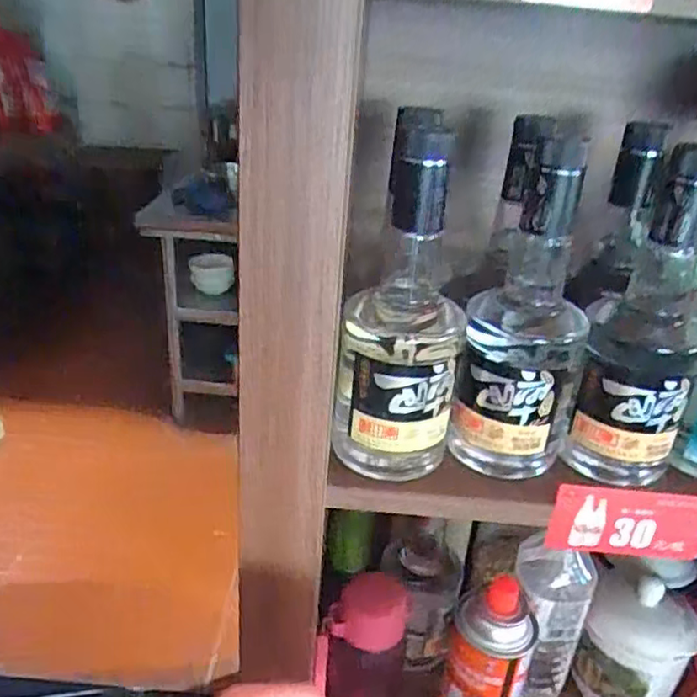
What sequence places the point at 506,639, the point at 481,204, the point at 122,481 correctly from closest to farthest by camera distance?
the point at 506,639
the point at 481,204
the point at 122,481

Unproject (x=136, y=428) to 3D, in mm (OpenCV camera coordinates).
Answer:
(-739, 278, 2310)

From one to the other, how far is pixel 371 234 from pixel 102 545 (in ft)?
5.558

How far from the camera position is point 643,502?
43.5 centimetres

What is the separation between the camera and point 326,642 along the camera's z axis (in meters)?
0.614

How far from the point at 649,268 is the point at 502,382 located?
0.408 feet

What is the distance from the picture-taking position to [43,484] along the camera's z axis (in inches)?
84.01

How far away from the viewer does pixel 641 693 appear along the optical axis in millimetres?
596

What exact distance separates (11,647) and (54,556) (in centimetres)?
25.3

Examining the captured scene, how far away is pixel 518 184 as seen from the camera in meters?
0.486

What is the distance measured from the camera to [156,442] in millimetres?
2220

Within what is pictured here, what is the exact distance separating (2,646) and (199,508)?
62.8 centimetres

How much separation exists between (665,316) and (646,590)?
0.303 meters

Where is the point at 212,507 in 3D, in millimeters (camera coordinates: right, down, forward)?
(-405, 473, 1972)

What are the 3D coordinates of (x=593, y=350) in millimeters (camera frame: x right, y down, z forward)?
(170, 1, 460)

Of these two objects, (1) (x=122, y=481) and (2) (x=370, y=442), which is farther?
(1) (x=122, y=481)

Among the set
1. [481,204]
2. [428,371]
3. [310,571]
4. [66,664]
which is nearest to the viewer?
[428,371]

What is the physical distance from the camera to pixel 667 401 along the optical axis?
433 mm

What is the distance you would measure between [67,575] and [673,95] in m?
1.896

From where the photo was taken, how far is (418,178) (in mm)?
390

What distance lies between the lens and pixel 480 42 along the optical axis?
441 mm

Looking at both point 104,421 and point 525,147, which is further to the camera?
point 104,421

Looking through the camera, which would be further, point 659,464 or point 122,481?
point 122,481
